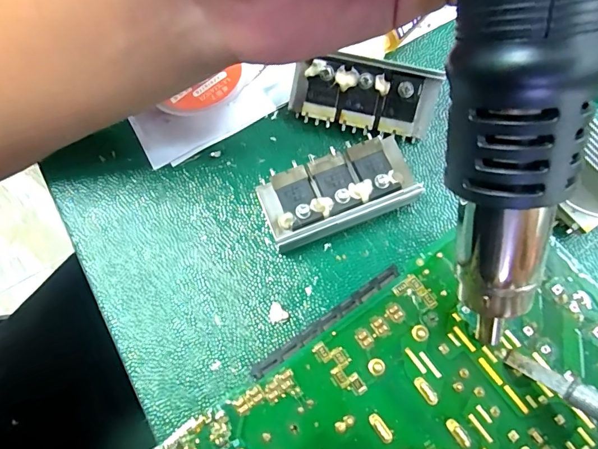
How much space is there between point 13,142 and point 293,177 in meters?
0.115

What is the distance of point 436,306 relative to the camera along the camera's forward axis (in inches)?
5.94

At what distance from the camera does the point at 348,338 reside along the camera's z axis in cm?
14.8

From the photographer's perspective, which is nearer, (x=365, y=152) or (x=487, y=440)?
(x=487, y=440)

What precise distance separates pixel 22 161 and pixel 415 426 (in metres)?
0.199

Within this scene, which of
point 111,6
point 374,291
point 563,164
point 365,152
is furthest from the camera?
point 365,152

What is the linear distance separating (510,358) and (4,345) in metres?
0.426

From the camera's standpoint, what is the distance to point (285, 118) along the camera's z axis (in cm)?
21.1

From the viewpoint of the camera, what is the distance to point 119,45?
0.136 metres

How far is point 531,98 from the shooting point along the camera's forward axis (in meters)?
0.091

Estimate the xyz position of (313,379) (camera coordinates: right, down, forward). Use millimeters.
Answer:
(5, 54, 143)

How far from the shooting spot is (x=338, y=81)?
196 millimetres

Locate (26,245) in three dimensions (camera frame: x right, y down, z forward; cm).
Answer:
(-63.6, 4.9, 96.3)

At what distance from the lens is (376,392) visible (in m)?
0.141

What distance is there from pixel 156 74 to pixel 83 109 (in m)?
0.033

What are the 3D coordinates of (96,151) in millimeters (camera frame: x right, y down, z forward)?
(-102, -37, 208)

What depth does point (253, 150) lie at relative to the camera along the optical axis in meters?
0.207

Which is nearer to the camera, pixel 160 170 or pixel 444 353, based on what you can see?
pixel 444 353

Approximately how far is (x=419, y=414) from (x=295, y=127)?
14.0cm

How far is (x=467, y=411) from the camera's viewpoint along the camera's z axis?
13.8cm

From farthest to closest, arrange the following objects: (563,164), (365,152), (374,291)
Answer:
(365,152) → (374,291) → (563,164)

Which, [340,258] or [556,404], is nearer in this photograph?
[556,404]

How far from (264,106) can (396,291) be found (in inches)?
4.60
